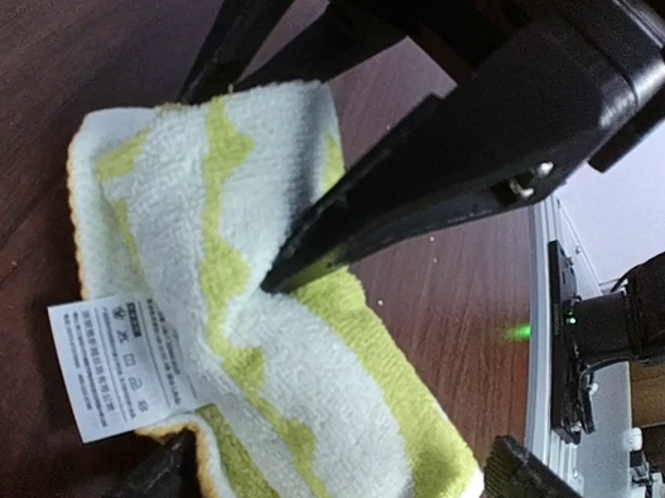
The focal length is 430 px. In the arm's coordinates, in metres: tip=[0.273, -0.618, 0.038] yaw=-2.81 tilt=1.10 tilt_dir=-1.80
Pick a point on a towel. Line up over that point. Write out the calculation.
Towel: at (321, 430)
Where the gripper would land: (343, 462)
Gap right in the picture ≈ -0.014 m
Gap up in the picture ≈ 0.008 m
Picture right, in the arm's axes = (cos(yaw), sin(yaw)) = (cos(-2.81), sin(-2.81)) = (-0.946, -0.326)
Picture up, in the arm's axes = (-sin(yaw), cos(yaw)) = (0.326, -0.946)
Move = gap right * picture right + gap up * picture up = -0.014 * (-0.946, -0.326) + 0.008 * (0.326, -0.946) = (0.016, -0.003) m
Goal = tip + move = (0.273, -0.618) + (0.016, -0.003) = (0.289, -0.621) m
Distance to move = sqrt(0.016^2 + (-0.003)^2) = 0.016 m
Lined up to begin with (within 0.02 m)? 0.016 < 0.02, so yes
